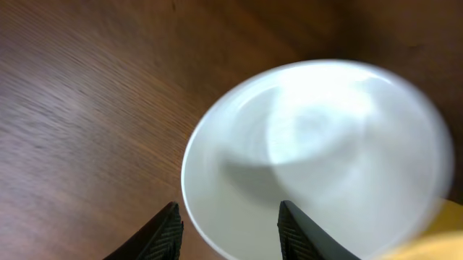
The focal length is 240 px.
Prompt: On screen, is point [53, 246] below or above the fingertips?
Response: below

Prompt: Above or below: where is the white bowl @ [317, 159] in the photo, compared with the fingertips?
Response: above

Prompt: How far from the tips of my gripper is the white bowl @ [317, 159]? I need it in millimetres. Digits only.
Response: 82

